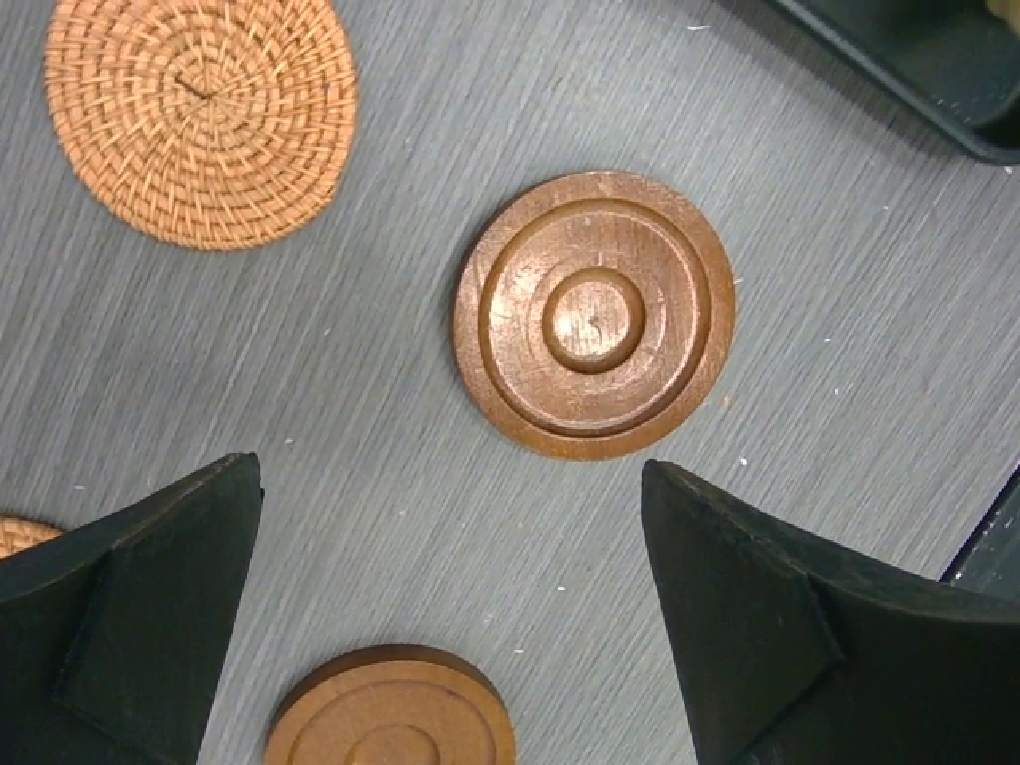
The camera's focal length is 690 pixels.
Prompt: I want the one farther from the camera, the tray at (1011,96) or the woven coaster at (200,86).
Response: The tray.

